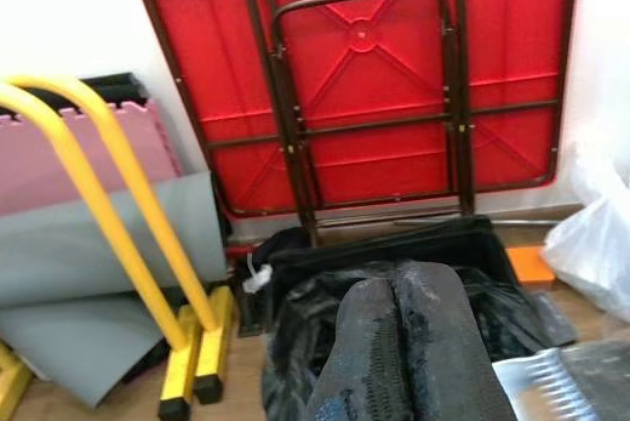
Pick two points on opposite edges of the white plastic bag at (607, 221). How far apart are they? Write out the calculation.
Actual size ~ 31.8 cm
Opposite edges: (598, 305), (614, 170)
Size in pixels = sqrt((614 - 598)**2 + (305 - 170)**2) = 136 px
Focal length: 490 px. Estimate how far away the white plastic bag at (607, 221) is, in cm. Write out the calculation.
Distance from the camera = focal length * actual size / size in pixels = 490 * 31.8 / 136 = 114.6 cm
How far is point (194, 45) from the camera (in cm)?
107.0
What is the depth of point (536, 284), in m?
1.233
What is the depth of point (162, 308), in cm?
111.4
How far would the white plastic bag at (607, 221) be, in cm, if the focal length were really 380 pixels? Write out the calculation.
Distance from the camera = focal length * actual size / size in pixels = 380 * 31.8 / 136 = 88.9 cm
